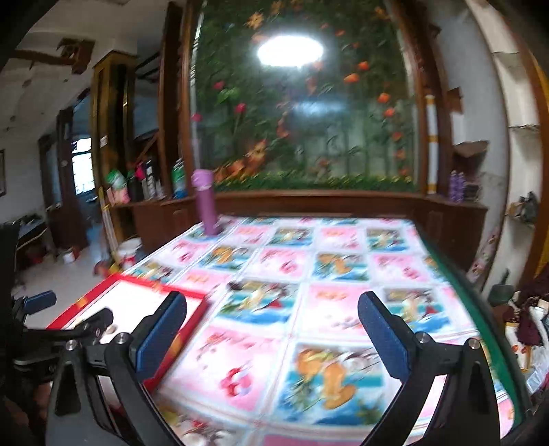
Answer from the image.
<question>Estimate how far from the lens pixel (206,178) is. Answer in m. Answer in JSON.</question>
<answer>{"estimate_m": 0.639}</answer>
<question>Estimate how far from the lens pixel (233,155) is. Answer in m. Answer in JSON.</question>
<answer>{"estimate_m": 1.489}</answer>
<question>Using depth, how far is pixel (432,231) from pixel (206,178), in m? Answer in JSON.</question>
<answer>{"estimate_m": 1.487}</answer>
<question>how far away is pixel (233,155) from pixel (314,72)
Answer in m. Answer in JSON.</question>
<answer>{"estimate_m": 0.859}</answer>
<question>What depth does the camera see pixel (164,239) at, in m? Answer in JSON.</question>
<answer>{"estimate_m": 1.599}</answer>
